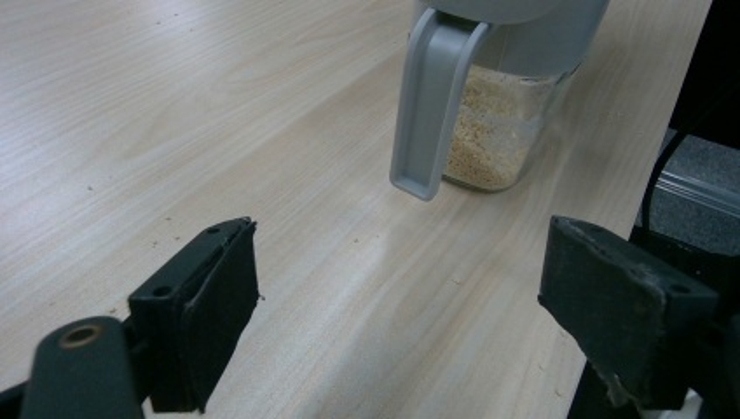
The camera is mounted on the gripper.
**distance camera the point at [84, 206]**
18.5 centimetres

**distance camera the point at [259, 37]**
30.2 centimetres

**distance camera the point at [503, 255]**
17.5 centimetres

**distance camera the point at [130, 34]**
29.9 centimetres

**distance camera the point at [13, 266]**
16.3 centimetres

**distance camera the point at [566, 135]**
23.4 centimetres

**Guess how far the point at [346, 44] is from the lens.**
29.9 centimetres

